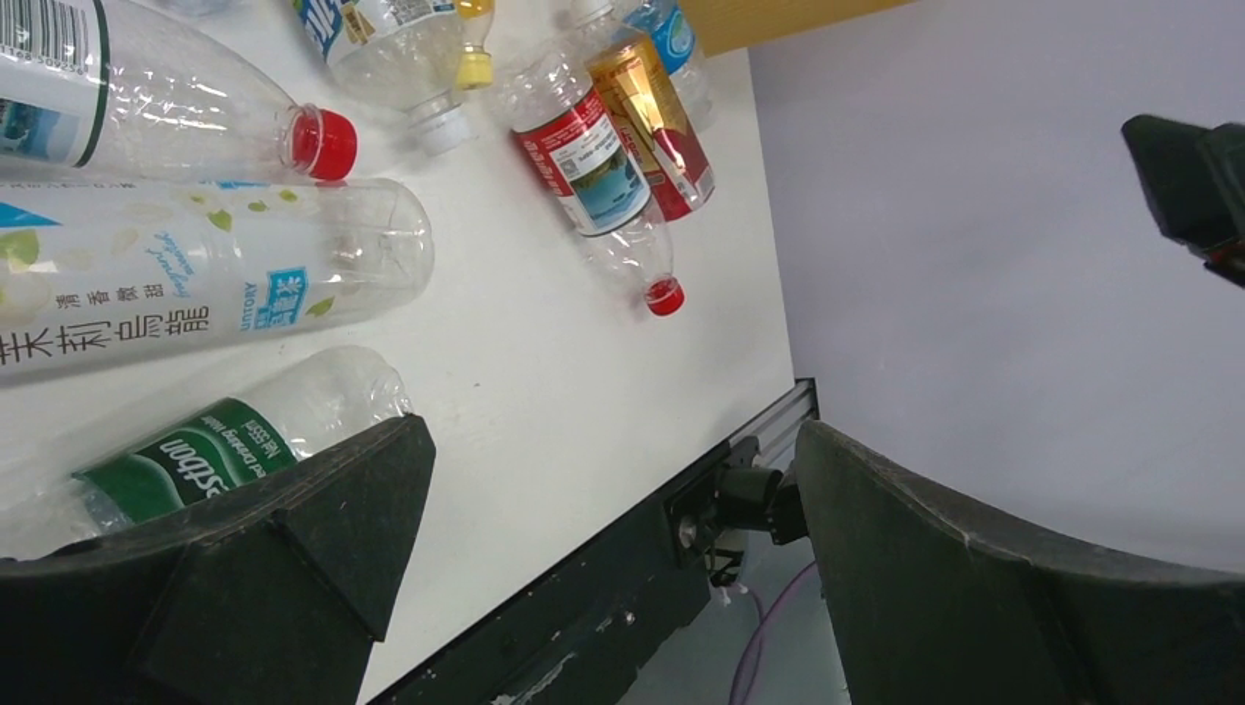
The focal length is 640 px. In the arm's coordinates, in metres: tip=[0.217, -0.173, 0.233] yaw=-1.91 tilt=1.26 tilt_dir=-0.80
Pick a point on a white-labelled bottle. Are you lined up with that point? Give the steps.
White-labelled bottle: pixel (157, 268)
Where the gripper would land, going straight down: (268, 432)
Gap right in the picture ~ -0.044 m
Gap up in the picture ~ 0.056 m
Picture right, in the arm's axes = (cos(yaw), sin(yaw)) = (cos(-1.91), sin(-1.91)) = (-0.333, -0.943)
Picture up, in the arm's axes = (-sin(yaw), cos(yaw)) = (0.943, -0.333)
Move = gap right * picture right + gap up * picture up = -0.044 * (-0.333, -0.943) + 0.056 * (0.943, -0.333) = (0.067, 0.023) m
New position = tip + move = (0.217, -0.173) + (0.067, 0.023) = (0.284, -0.150) m
Distance to move = sqrt(0.067**2 + 0.023**2) = 0.071 m
Lined up (within 0.02 m)? 0.071 >= 0.02, so no
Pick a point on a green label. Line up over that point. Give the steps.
Green label: pixel (222, 448)
Where the gripper would land, going straight down: (268, 432)
Gap right in the picture ~ -0.016 m
Gap up in the picture ~ -0.007 m
Picture right, in the arm's axes = (cos(yaw), sin(yaw)) = (cos(-1.91), sin(-1.91)) = (-0.333, -0.943)
Picture up, in the arm's axes = (-sin(yaw), cos(yaw)) = (0.943, -0.333)
Move = gap right * picture right + gap up * picture up = -0.016 * (-0.333, -0.943) + (-0.007) * (0.943, -0.333) = (-0.001, 0.017) m
New position = tip + move = (0.217, -0.173) + (-0.001, 0.017) = (0.216, -0.156) m
Distance to move = sqrt((-0.001)**2 + 0.017**2) = 0.017 m
Lined up already (within 0.02 m)? 0.017 < 0.02, so yes
